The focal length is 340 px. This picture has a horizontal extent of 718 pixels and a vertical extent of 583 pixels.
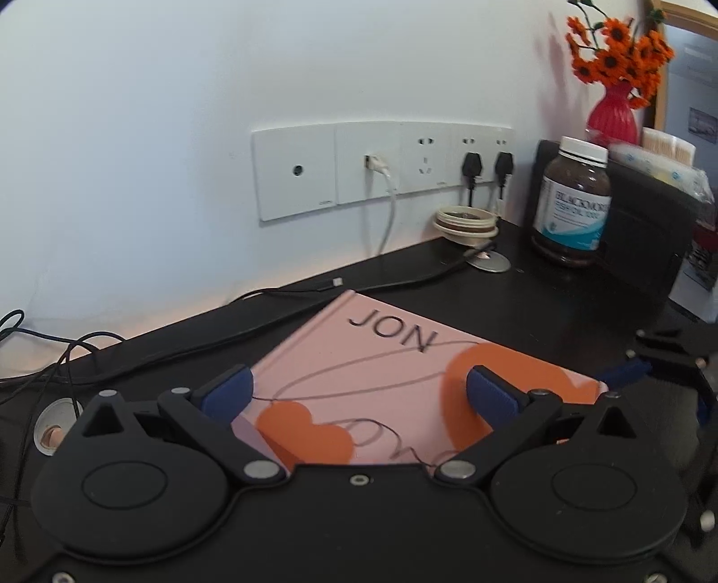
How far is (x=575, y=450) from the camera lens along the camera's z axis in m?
0.059

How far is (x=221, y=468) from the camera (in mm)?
62

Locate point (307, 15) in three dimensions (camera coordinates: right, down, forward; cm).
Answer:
(-5.1, -26.8, 23.9)

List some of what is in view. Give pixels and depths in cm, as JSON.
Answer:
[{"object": "pink box", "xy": [386, 368], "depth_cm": 16.7}, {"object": "dark table", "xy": [561, 305], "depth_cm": 31.5}, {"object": "brown supplement bottle", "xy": [571, 202], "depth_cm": 34.3}]

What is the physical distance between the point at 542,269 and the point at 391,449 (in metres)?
0.350

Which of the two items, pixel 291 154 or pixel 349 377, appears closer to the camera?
pixel 349 377

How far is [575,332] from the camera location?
0.908 ft

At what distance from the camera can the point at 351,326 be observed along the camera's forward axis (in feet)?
0.639

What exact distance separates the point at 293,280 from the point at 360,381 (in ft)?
0.759

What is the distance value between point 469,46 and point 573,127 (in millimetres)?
413

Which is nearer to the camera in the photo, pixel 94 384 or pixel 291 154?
pixel 94 384

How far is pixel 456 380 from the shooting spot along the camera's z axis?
158 millimetres

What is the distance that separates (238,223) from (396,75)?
24.0 centimetres

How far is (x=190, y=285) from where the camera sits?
30.3cm

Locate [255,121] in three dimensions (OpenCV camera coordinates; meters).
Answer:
(-0.095, -0.157, 0.269)

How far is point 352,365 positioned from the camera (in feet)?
0.549

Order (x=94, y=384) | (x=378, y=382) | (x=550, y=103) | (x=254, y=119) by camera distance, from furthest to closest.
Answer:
1. (x=550, y=103)
2. (x=254, y=119)
3. (x=94, y=384)
4. (x=378, y=382)

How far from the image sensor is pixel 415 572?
0.037m
